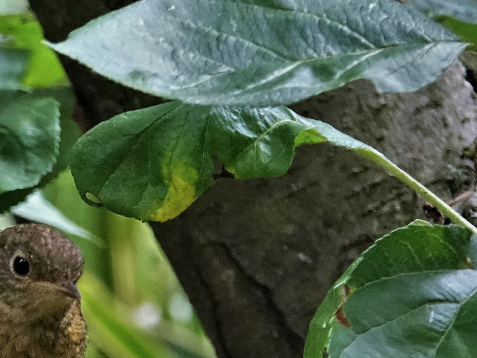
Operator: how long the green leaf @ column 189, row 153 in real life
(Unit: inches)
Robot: 4.0 inches
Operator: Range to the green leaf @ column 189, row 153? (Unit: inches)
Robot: 19.4 inches
